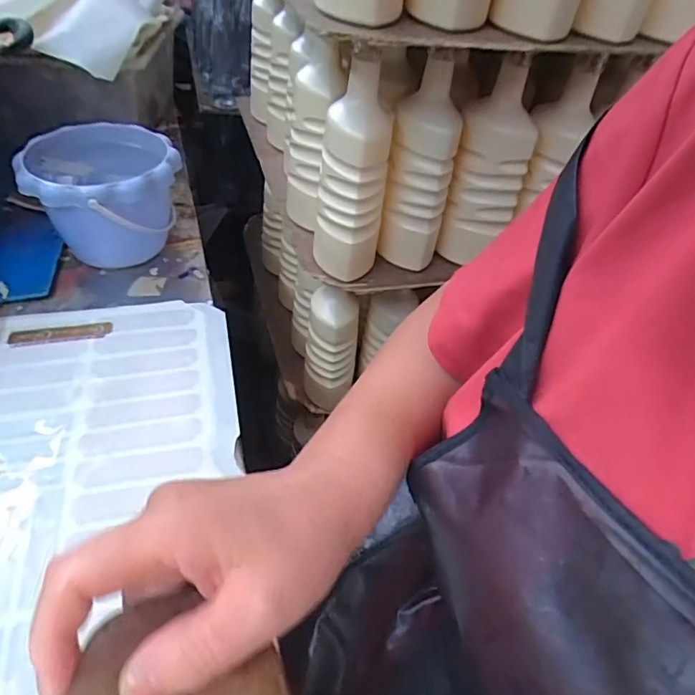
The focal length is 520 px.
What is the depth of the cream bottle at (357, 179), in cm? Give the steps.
Edges: (367, 47), (339, 280)
Real size ≈ 24.5 cm
Size in the image = sqrt((367 - 339)^2 + (280 - 47)^2) = 235 px
Depth = focal length * real size / size in the image = 520 * 24.5 / 235 = 54.2 cm
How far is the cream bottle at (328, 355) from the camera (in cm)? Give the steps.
Edges: (338, 288), (325, 412)
Real size ≈ 18.1 cm
Size in the image = sqrt((338 - 325)^2 + (412 - 288)^2) = 125 px
Depth = focal length * real size / size in the image = 520 * 18.1 / 125 = 75.3 cm
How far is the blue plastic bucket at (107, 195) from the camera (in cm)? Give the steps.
Edges: (11, 165), (182, 165)
Real size ≈ 19.0 cm
Size in the image = 182 - 11 = 171 px
Depth = focal length * real size / size in the image = 520 * 19.0 / 171 = 57.8 cm
